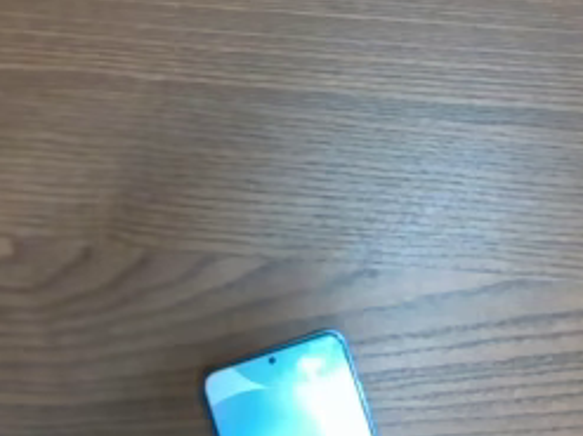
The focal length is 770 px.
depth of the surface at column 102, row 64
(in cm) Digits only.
40.8
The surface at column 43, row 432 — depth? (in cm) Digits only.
39.4
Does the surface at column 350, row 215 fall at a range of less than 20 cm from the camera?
No.
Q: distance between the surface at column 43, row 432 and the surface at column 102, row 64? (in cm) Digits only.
19.0
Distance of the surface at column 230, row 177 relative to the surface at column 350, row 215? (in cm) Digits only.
6.6
